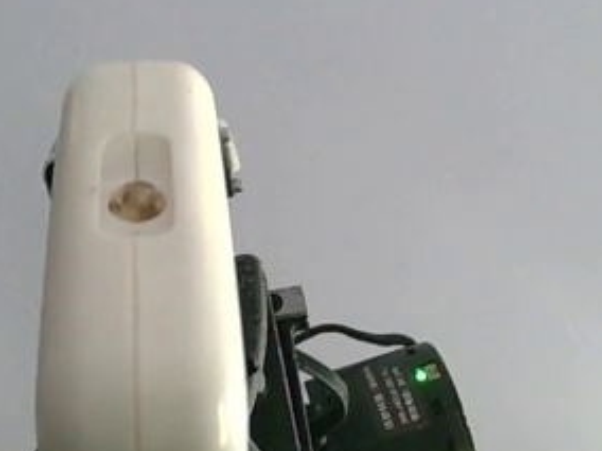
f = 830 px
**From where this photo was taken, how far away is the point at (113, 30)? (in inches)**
29.0

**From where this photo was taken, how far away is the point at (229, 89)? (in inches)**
29.8

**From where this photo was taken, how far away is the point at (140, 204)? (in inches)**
3.0

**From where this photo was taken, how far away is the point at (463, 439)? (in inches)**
12.5

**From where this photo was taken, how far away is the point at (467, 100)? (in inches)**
31.0

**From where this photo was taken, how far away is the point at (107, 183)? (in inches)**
3.1

